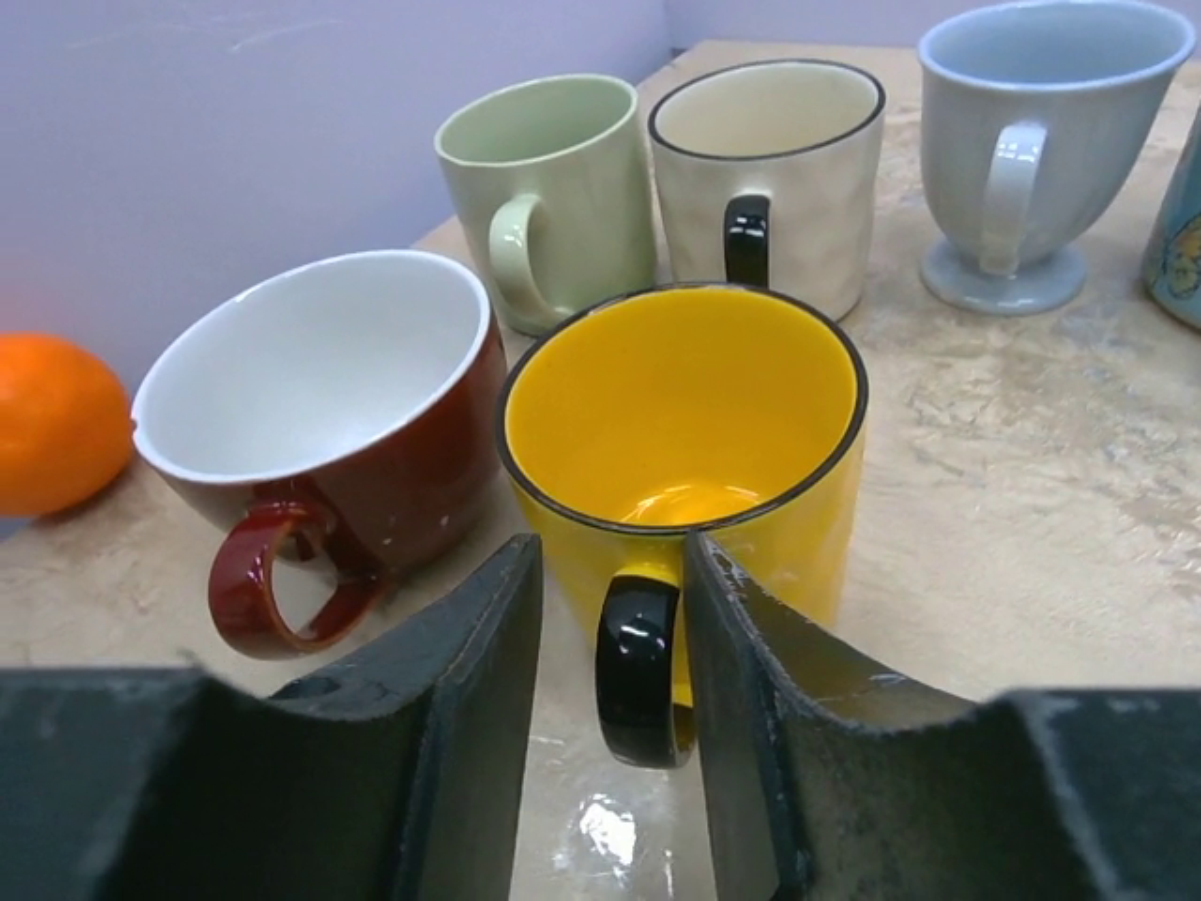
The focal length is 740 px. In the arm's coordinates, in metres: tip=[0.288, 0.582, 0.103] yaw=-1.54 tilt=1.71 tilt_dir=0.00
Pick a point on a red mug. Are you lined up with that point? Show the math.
Red mug: at (318, 413)
Where the gripper would land if lowered vertically: (610, 556)
Offset right in the image ≈ -0.115 m
Offset up in the image ≈ 0.111 m
Image right, in the arm's axes = (cos(yaw), sin(yaw)) = (cos(-1.54), sin(-1.54)) = (0.031, -1.000)
Image up, in the arm's axes = (-sin(yaw), cos(yaw)) = (1.000, 0.031)
Move = offset right · image right + offset up · image up = -0.115 · (0.031, -1.000) + 0.111 · (1.000, 0.031) = (0.107, 0.118) m
Target = tip + move = (0.288, 0.582) + (0.107, 0.118) = (0.395, 0.700) m
Length of the move = √(0.107² + 0.118²) = 0.159 m
Lined up (within 0.02 m)? 0.159 ≥ 0.02, so no
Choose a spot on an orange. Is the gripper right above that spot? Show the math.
Orange: at (57, 425)
Where the gripper would land if lowered vertically: (610, 556)
Offset right in the image ≈ -0.228 m
Offset up in the image ≈ 0.124 m
Image right, in the arm's axes = (cos(yaw), sin(yaw)) = (cos(-1.54), sin(-1.54)) = (0.031, -1.000)
Image up, in the arm's axes = (-sin(yaw), cos(yaw)) = (1.000, 0.031)
Move = offset right · image right + offset up · image up = -0.228 · (0.031, -1.000) + 0.124 · (1.000, 0.031) = (0.117, 0.232) m
Target = tip + move = (0.288, 0.582) + (0.117, 0.232) = (0.405, 0.814) m
Length of the move = √(0.117² + 0.232²) = 0.260 m
Lined up (within 0.02 m)? 0.260 ≥ 0.02, so no
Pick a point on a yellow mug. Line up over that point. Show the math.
Yellow mug: at (674, 432)
Where the gripper would land if lowered vertically: (610, 556)
Offset right in the image ≈ 0.013 m
Offset up in the image ≈ 0.077 m
Image right, in the arm's axes = (cos(yaw), sin(yaw)) = (cos(-1.54), sin(-1.54)) = (0.031, -1.000)
Image up, in the arm's axes = (-sin(yaw), cos(yaw)) = (1.000, 0.031)
Move = offset right · image right + offset up · image up = 0.013 · (0.031, -1.000) + 0.077 · (1.000, 0.031) = (0.077, -0.011) m
Target = tip + move = (0.288, 0.582) + (0.077, -0.011) = (0.365, 0.571) m
Length of the move = √(0.077² + (-0.011)²) = 0.078 m
Lined up already (within 0.02 m)? 0.078 ≥ 0.02, so no
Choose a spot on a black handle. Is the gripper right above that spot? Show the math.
Black handle: at (635, 671)
Where the gripper would land if lowered vertically: (610, 556)
Offset right in the image ≈ 0.003 m
Offset up in the image ≈ -0.023 m
Image right, in the arm's axes = (cos(yaw), sin(yaw)) = (cos(-1.54), sin(-1.54)) = (0.031, -1.000)
Image up, in the arm's axes = (-sin(yaw), cos(yaw)) = (1.000, 0.031)
Move = offset right · image right + offset up · image up = 0.003 · (0.031, -1.000) + (-0.023) · (1.000, 0.031) = (-0.023, -0.004) m
Target = tip + move = (0.288, 0.582) + (-0.023, -0.004) = (0.265, 0.578) m
Length of the move = √((-0.023)² + (-0.004)²) = 0.023 m
Lined up (within 0.02 m)? 0.023 ≥ 0.02, so no
